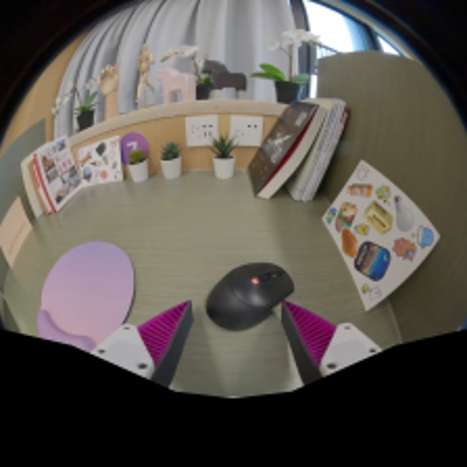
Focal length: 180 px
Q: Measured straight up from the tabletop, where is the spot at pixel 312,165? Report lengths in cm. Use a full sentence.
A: Measured up from the tabletop, the spot at pixel 312,165 is at 8.9 cm.
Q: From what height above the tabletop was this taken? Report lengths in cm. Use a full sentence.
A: The camera is 20.1 cm above the tabletop.
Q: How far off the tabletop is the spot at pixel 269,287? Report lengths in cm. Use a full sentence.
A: The spot at pixel 269,287 is 3.3 cm above the tabletop.
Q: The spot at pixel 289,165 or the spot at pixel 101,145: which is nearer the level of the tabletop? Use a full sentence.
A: The one that's lower is the spot at pixel 289,165.
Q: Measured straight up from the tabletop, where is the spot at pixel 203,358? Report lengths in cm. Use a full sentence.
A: Relative to the tabletop, the height of the spot at pixel 203,358 is 0.0 cm.
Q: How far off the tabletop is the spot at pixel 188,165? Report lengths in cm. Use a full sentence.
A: Relative to the tabletop, the height of the spot at pixel 188,165 is 1.9 cm.
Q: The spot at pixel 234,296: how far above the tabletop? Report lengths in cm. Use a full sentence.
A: The spot at pixel 234,296 is 3.4 cm above the tabletop.
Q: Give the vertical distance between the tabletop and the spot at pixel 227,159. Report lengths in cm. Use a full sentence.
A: The spot at pixel 227,159 is 5.5 cm above the tabletop.
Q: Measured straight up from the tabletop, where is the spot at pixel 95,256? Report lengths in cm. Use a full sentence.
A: Measured up from the tabletop, the spot at pixel 95,256 is at 0.0 cm.
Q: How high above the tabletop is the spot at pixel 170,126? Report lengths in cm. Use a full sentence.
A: Relative to the tabletop, the height of the spot at pixel 170,126 is 14.2 cm.
